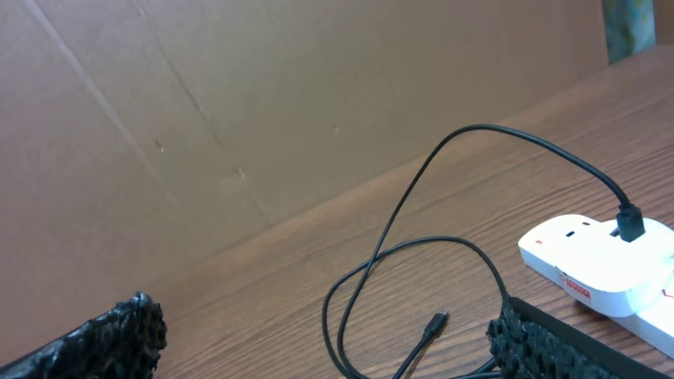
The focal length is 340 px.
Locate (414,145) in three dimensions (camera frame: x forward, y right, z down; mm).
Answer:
(628, 148, -78)

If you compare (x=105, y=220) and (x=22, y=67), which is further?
(x=105, y=220)

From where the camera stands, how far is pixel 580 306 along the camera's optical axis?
263 mm

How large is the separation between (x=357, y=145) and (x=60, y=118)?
51.5 centimetres

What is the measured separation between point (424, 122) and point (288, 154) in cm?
25.3

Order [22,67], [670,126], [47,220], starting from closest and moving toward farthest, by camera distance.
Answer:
[670,126] < [22,67] < [47,220]

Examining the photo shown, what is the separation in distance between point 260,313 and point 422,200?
274 millimetres

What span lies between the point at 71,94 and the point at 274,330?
0.519 meters

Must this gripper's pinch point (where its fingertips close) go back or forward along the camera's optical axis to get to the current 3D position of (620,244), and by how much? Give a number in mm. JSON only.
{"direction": "forward", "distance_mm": 132}

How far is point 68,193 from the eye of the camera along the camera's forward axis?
0.627 meters

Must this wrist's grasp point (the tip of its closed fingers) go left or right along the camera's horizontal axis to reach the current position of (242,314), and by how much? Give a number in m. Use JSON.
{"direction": "left", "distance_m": 0.124}

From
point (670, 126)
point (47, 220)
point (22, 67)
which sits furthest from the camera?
point (47, 220)

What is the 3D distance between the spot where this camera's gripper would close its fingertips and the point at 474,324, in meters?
0.246

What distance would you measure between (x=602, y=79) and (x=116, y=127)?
0.826 meters

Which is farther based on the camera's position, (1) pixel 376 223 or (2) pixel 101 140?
(2) pixel 101 140

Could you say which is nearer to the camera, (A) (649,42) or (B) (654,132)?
(B) (654,132)

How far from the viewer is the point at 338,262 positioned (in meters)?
0.465

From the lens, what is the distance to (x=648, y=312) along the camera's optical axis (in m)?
0.216

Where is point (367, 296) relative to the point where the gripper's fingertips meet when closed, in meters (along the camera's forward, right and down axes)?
(0.288, 0.037, 0.087)

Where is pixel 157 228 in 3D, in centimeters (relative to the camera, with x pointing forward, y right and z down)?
(66.1, -34.3, 8.0)

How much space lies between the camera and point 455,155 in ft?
1.867

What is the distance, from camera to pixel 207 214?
656 millimetres

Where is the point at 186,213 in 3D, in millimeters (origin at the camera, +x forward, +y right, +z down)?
(653, -282, 48)

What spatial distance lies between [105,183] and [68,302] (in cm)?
29.6

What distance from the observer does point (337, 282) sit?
0.428m

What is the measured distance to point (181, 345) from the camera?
0.465 m

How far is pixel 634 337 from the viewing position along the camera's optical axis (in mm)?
230
